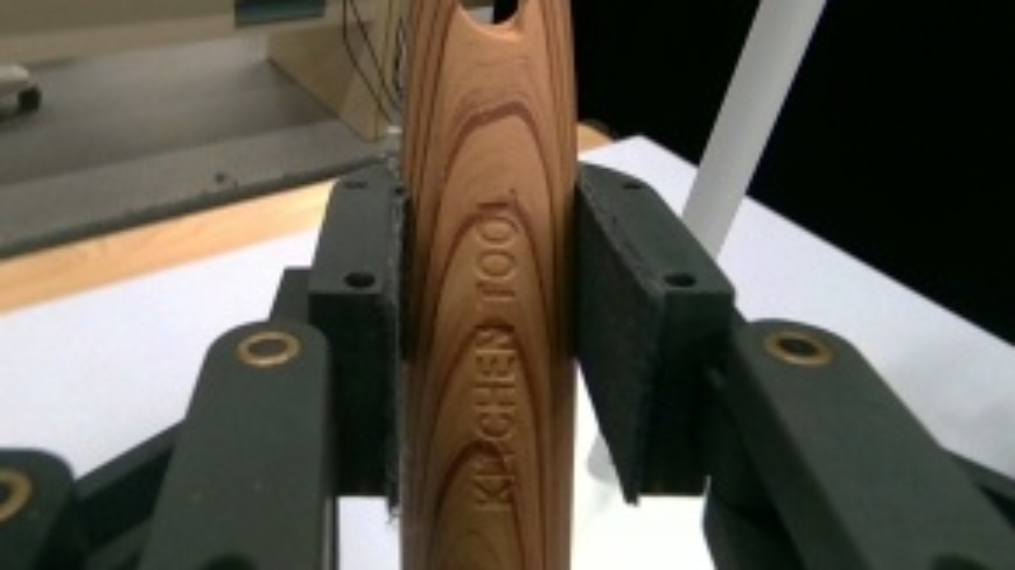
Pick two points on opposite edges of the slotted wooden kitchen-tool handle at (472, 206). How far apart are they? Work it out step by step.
Physical size ≈ 2.0 cm
Edges: (411, 206), (572, 206)
Size in pixels = 572 − 411 = 161 px
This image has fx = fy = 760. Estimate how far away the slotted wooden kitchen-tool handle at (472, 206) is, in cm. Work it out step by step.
Distance from the camera = focal length × physical size ÷ size in pixels = 760 × 2.0 ÷ 161 = 9.4 cm
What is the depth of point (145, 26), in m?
1.491
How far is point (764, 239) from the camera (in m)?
0.595
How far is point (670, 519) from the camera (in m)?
0.365
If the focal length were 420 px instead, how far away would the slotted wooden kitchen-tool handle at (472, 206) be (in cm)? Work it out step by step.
Distance from the camera = focal length × physical size ÷ size in pixels = 420 × 2.0 ÷ 161 = 5.2 cm
